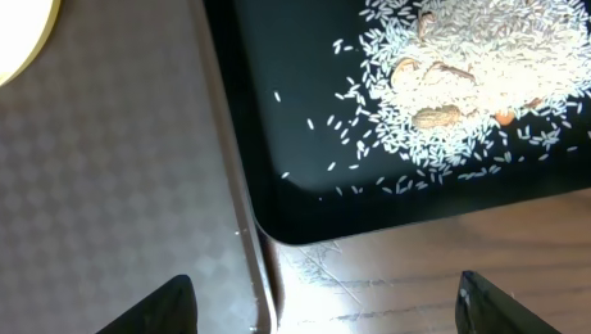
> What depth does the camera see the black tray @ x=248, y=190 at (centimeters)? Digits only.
25.2
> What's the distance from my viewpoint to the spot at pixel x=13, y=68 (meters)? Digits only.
0.279
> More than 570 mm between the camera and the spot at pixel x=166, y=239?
no
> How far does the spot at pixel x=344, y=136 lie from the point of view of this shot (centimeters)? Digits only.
26.9
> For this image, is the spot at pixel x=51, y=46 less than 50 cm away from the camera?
yes
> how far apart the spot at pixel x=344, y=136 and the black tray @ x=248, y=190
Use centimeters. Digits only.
7.1
